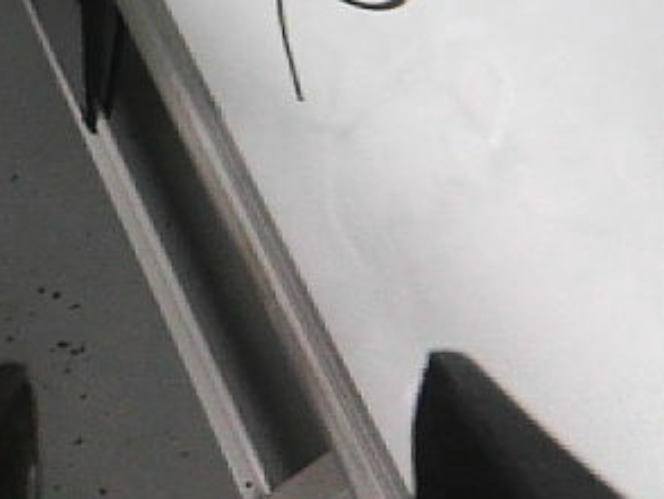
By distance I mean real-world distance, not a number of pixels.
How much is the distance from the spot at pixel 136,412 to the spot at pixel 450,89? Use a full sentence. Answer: distance from the spot at pixel 136,412 to the spot at pixel 450,89 is roughly 0.925 m
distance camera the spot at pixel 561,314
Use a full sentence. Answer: In this image, the depth of the spot at pixel 561,314 is roughly 0.321 m.
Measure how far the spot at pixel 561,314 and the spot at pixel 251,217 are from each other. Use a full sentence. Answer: Measured point to point, the spot at pixel 561,314 and the spot at pixel 251,217 are 0.119 m apart.
